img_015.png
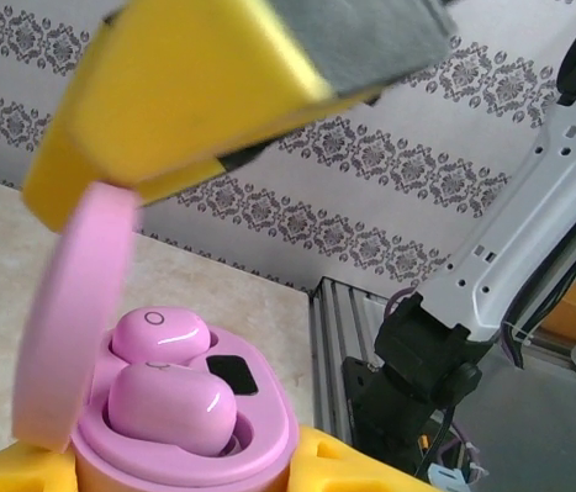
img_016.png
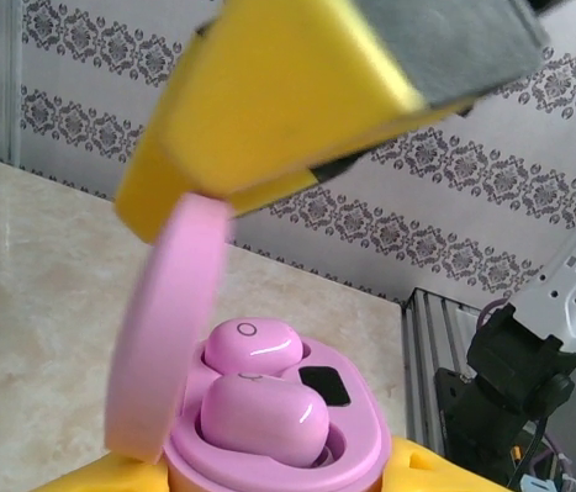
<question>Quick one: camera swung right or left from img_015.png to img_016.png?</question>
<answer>Left.</answer>
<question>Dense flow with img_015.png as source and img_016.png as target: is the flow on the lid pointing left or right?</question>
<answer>Right.</answer>
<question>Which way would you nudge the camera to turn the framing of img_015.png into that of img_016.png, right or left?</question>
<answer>Left.</answer>
